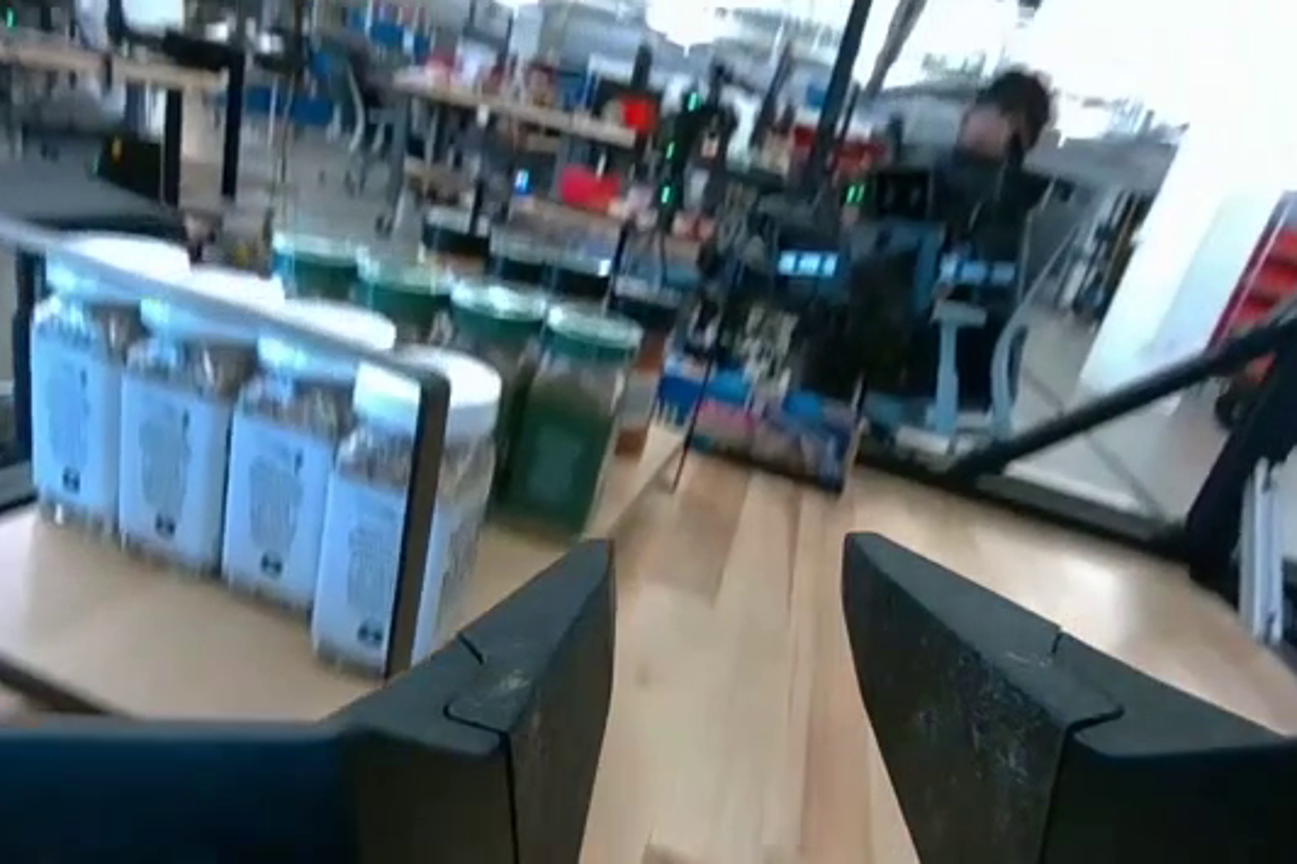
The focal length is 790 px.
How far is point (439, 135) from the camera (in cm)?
386.6
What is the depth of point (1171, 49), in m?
3.539
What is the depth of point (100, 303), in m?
0.266
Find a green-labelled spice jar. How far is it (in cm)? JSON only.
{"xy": [495, 312], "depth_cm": 36.5}
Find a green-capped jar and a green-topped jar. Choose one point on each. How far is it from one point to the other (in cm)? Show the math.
Green-capped jar: pixel (405, 290), depth ~ 35.1 cm
Green-topped jar: pixel (560, 453), depth ~ 37.9 cm
Offset across the image ~ 9.9 cm
Depth offset = 37.9 - 35.1 = 2.8 cm
Distance = sqrt(offset across the image**2 + depth offset**2) = sqrt(9.9**2 + 2.8**2) = 10.3 cm
